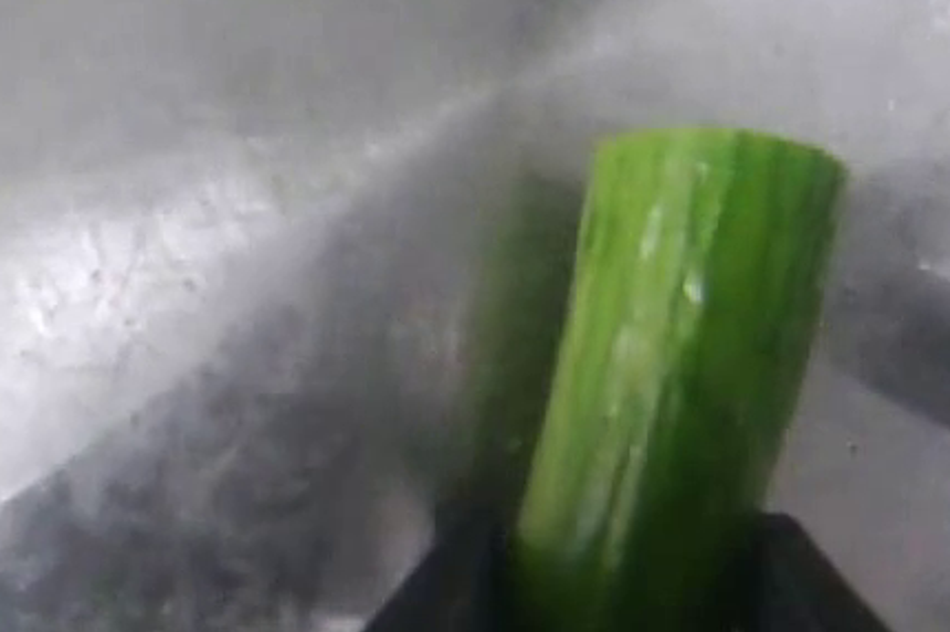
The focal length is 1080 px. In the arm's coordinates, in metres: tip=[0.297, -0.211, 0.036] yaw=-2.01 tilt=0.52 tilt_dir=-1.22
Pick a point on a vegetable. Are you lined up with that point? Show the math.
Vegetable: at (668, 447)
Going straight down, the gripper lands at: (622, 599)
Offset right in the picture ≈ -0.004 m
Offset up in the picture ≈ 0.019 m
Picture right, in the arm's axes = (cos(yaw), sin(yaw)) = (cos(-2.01), sin(-2.01)) = (-0.425, -0.905)
Picture up, in the arm's axes = (-sin(yaw), cos(yaw)) = (0.905, -0.425)
Move = offset right · picture right + offset up · picture up = -0.004 · (-0.425, -0.905) + 0.019 · (0.905, -0.425) = (0.019, -0.004) m
Target = tip + move = (0.297, -0.211) + (0.019, -0.004) = (0.316, -0.215) m
Distance to move = √(0.019² + (-0.004)²) = 0.019 m
Lined up (within 0.02 m)? 0.019 < 0.02, so yes
